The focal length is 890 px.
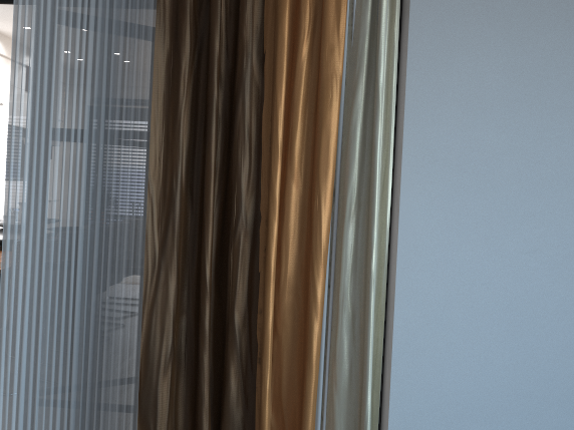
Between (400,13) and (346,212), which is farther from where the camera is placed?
(400,13)

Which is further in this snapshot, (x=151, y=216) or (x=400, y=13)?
(x=400, y=13)

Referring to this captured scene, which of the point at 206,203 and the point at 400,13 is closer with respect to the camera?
the point at 206,203

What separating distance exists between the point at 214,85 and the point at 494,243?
109cm

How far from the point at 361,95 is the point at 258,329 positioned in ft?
2.82

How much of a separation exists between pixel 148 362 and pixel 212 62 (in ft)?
3.32

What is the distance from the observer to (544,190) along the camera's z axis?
10.2 feet

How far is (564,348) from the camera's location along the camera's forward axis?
3125mm

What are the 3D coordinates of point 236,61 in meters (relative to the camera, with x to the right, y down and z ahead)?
(-0.17, -0.52, 2.98)

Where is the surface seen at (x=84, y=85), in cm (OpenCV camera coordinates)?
(-71, -45, 306)

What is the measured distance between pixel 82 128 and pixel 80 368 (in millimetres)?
845

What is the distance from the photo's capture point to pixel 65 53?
306cm

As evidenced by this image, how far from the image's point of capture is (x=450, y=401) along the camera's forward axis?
10.3 ft

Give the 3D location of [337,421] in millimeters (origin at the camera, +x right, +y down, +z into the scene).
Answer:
(167, 693, 3041)

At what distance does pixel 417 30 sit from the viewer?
10.1 feet

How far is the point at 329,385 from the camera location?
3.06 metres

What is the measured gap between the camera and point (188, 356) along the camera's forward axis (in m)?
2.99

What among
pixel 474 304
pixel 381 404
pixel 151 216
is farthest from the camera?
pixel 381 404

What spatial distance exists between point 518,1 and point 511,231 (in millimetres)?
779

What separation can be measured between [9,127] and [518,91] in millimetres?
1764

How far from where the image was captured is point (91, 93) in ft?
10.1

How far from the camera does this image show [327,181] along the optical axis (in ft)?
9.76

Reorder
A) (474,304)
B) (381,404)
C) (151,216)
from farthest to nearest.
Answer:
(381,404)
(474,304)
(151,216)
